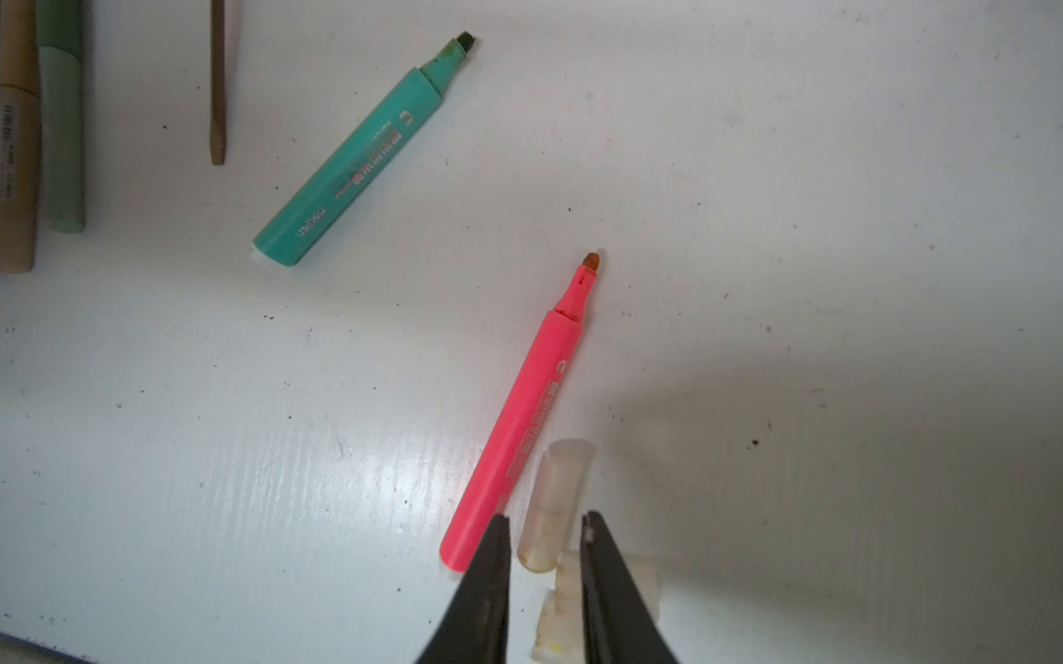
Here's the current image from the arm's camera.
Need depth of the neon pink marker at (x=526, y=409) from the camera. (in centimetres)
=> Looks like 13.3cm.
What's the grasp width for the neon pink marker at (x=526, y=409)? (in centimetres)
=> About 1.5cm, judging by the image.
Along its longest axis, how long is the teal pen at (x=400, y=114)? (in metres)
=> Around 0.116m, longest side.
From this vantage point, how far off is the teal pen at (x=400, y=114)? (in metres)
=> That's 0.147m.
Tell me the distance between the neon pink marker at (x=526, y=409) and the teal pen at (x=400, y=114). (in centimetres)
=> ~11.8cm
